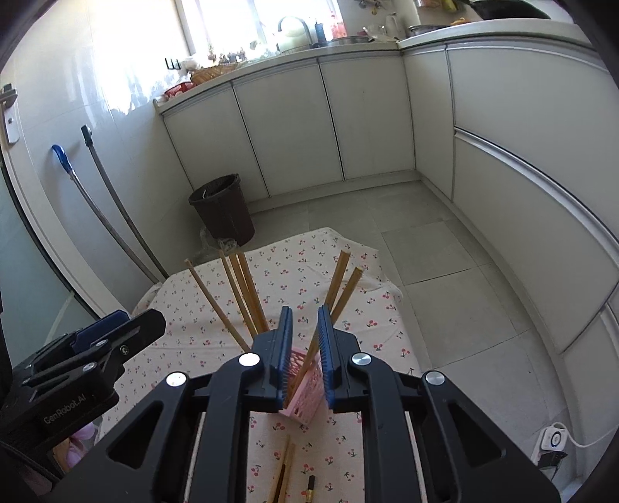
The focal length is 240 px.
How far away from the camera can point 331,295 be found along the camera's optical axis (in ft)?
0.659

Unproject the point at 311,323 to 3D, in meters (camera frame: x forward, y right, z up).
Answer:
(0.390, 0.010, -0.113)

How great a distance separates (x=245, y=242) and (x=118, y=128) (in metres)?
0.797

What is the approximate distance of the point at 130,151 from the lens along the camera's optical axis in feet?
2.296

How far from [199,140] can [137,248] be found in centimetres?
62.3

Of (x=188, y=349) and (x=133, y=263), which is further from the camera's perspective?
(x=133, y=263)

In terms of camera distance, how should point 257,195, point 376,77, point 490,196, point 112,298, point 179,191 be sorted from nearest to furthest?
point 112,298 → point 490,196 → point 376,77 → point 179,191 → point 257,195

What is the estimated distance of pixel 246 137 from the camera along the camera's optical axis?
101.7cm

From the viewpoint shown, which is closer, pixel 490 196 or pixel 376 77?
pixel 490 196

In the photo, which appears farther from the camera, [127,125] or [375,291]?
[127,125]

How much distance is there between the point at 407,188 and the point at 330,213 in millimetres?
451

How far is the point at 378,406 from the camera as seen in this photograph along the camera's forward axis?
5.0 centimetres

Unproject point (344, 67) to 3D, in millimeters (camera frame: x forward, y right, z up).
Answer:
(807, 176, 841)

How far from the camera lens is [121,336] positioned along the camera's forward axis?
9.9cm

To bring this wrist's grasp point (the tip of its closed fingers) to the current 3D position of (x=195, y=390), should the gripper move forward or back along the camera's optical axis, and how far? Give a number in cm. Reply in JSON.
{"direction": "back", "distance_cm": 6.9}

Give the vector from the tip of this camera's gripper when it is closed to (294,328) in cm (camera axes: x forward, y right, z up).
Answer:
(26.1, -2.0, -8.6)

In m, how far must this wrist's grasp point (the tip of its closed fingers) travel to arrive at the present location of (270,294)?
0.339

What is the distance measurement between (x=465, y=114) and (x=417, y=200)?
554mm

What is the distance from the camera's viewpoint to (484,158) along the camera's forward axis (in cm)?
53.1

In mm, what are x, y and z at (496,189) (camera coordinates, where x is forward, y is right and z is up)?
(523, 573, 199)

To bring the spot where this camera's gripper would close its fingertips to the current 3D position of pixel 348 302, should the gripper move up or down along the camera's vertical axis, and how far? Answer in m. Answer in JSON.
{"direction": "down", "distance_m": 0.045}

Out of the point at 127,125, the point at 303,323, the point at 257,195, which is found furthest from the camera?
the point at 257,195

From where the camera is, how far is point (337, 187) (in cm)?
122.1

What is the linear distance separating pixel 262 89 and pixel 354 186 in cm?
68.6

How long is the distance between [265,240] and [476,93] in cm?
103.9

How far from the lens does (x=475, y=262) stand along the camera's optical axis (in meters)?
0.691

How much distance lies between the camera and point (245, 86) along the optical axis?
33.56 inches
